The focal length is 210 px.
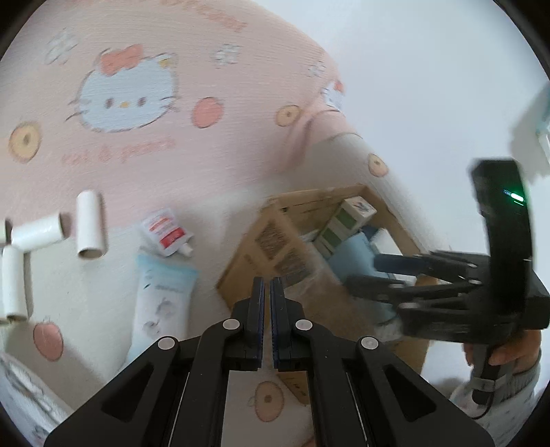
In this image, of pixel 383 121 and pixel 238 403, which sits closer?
pixel 238 403

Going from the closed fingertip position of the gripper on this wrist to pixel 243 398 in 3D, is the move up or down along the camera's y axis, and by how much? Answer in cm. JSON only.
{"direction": "down", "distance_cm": 19.3}

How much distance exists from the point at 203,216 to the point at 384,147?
1.474 ft

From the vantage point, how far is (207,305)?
28.3cm

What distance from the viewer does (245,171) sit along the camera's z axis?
473 mm

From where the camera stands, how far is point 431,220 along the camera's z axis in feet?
1.131

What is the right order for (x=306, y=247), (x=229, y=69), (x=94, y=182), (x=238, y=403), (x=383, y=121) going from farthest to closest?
(x=383, y=121) > (x=229, y=69) > (x=94, y=182) > (x=238, y=403) > (x=306, y=247)

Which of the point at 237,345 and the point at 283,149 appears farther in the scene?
the point at 283,149

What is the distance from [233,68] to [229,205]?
28.2 centimetres

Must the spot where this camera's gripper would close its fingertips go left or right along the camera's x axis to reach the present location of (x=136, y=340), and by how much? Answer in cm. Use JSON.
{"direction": "left", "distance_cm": 15.0}

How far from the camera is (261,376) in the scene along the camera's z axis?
0.248m

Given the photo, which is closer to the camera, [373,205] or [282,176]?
[373,205]

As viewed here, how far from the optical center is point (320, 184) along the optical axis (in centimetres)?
47.1

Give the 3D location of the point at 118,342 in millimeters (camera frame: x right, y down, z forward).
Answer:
(-190, 142, 183)

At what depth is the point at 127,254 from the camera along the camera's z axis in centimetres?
26.0

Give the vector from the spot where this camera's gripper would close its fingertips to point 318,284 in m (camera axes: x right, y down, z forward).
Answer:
(0.040, 0.011, 0.036)

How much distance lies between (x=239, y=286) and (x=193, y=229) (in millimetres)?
150

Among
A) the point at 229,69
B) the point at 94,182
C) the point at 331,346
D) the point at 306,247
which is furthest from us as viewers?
the point at 229,69

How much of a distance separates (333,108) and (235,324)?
1.721 ft

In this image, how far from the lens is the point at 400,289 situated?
4.75 inches

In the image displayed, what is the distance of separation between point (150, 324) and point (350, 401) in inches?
9.07

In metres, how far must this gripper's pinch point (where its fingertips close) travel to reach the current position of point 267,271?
0.076

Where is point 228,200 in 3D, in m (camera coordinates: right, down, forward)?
(-0.089, -0.059, 0.432)

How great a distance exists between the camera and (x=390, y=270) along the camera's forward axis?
18.3cm

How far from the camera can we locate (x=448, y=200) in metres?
0.365

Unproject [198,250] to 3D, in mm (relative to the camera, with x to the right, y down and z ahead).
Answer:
(-119, 35, 332)

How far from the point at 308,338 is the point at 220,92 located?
0.417 meters
